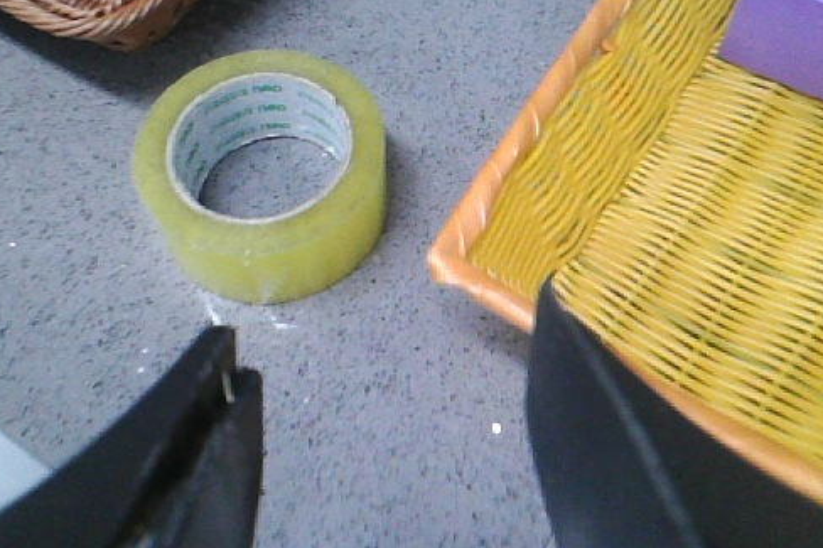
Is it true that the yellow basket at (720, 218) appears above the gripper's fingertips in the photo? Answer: Yes.
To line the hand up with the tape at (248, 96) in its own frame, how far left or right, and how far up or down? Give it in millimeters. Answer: The gripper should go 64 mm left and 43 mm down.
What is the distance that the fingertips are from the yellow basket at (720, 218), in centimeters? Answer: 30.0 cm, roughly.
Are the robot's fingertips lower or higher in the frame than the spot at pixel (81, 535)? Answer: The robot's fingertips are higher in the frame.
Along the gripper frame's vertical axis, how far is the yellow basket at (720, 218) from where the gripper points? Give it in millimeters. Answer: The gripper should go 88 mm down.
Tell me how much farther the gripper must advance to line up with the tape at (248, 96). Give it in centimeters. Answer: Around 27.9 cm to go.
